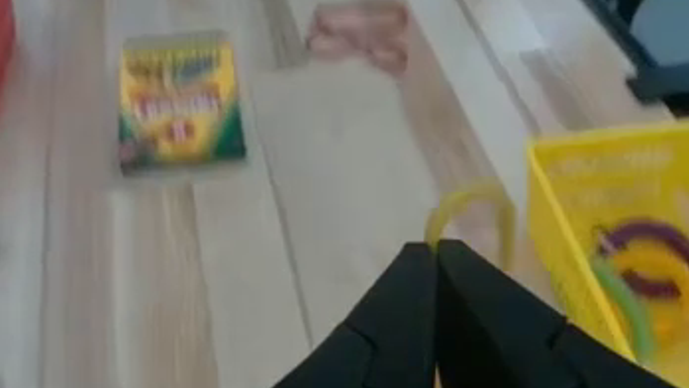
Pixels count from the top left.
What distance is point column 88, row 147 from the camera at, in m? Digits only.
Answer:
0.387
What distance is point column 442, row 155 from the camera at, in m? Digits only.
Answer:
0.393
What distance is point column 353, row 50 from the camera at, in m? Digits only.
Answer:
0.450
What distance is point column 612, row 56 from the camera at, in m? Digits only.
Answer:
0.459
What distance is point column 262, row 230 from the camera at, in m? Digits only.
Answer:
0.355
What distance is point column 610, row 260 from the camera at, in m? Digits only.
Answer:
0.333
